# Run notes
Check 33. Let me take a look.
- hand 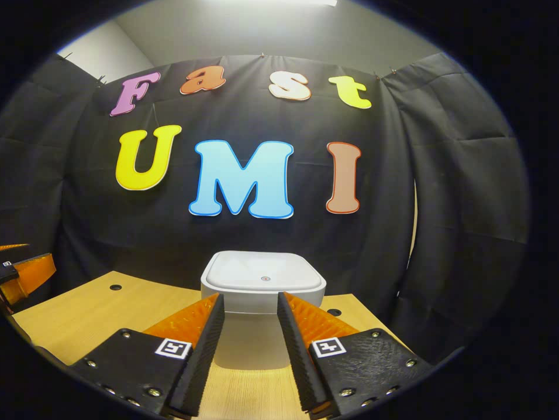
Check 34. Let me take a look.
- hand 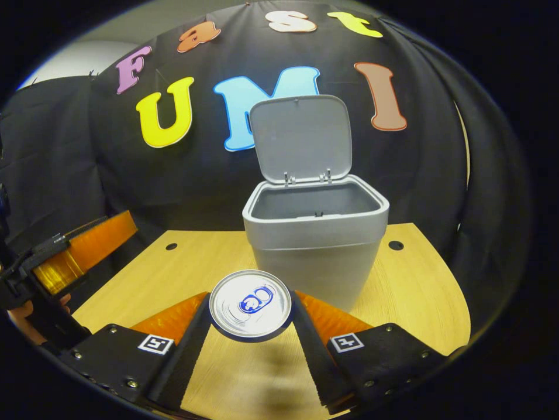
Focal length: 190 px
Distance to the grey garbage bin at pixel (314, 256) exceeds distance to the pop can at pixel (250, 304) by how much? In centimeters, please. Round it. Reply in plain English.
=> Roughly 13 centimetres farther from the camera.
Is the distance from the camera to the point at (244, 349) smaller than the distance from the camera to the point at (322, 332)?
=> no
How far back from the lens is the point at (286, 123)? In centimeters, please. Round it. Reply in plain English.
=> Roughly 32 centimetres from the viewpoint.
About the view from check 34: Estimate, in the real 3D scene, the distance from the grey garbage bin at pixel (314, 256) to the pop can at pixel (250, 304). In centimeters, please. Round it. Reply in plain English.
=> I'd say 15 centimetres.
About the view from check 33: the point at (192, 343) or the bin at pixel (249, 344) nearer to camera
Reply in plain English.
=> The point at (192, 343), by the look of it.
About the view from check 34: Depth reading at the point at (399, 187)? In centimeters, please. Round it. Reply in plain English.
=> Around 59 centimetres.
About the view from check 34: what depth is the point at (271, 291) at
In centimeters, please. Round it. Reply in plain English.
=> About 13 centimetres from the camera.
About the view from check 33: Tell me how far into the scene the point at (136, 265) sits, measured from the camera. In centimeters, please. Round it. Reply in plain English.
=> I'd say 59 centimetres.
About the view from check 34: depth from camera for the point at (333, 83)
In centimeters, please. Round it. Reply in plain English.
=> 43 centimetres from the camera.
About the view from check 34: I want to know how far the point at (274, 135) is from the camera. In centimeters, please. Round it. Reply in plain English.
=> About 34 centimetres.
